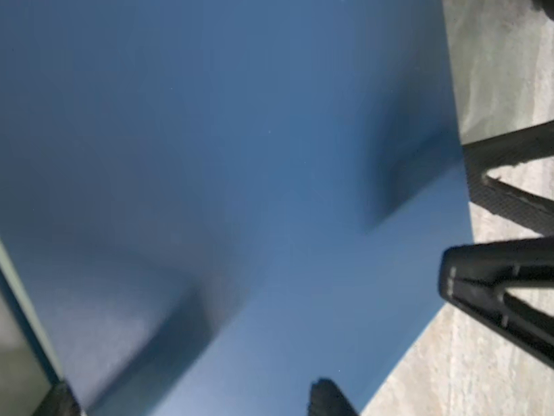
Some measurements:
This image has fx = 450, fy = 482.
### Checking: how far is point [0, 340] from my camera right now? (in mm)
86 mm

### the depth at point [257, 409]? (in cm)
14 cm

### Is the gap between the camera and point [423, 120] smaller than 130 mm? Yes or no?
no

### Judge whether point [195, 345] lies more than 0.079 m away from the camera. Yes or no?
yes

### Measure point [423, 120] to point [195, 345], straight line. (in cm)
11 cm

